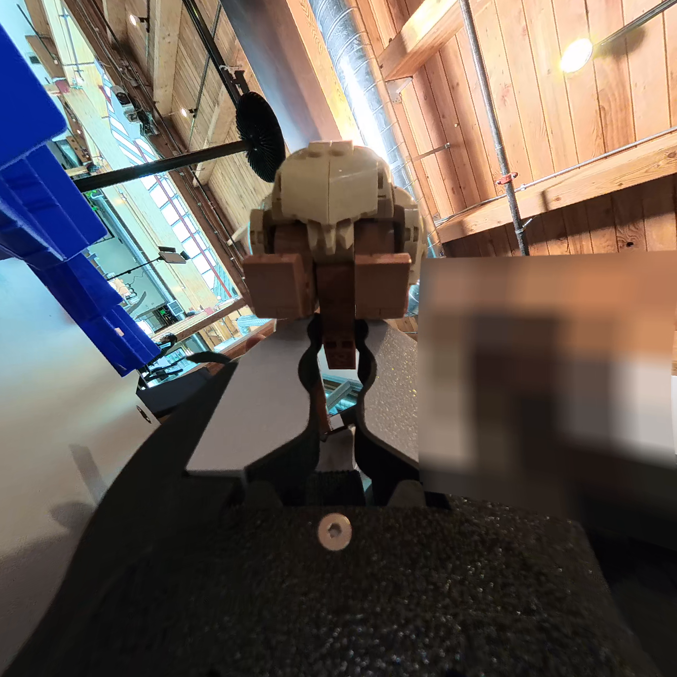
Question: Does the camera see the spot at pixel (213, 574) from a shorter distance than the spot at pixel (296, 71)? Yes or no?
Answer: Yes

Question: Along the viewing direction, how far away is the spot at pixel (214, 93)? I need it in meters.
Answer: Its depth is about 4.02 meters.

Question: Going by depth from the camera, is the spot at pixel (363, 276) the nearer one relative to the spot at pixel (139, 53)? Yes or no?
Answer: Yes

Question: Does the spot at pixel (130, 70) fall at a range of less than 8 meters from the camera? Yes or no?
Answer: Yes

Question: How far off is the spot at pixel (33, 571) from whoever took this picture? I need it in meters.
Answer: Somewhere near 0.10 meters.

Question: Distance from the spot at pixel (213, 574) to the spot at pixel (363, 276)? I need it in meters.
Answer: 0.09 meters or so.

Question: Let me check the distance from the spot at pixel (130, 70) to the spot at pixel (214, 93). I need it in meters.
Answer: Around 1.98 meters.

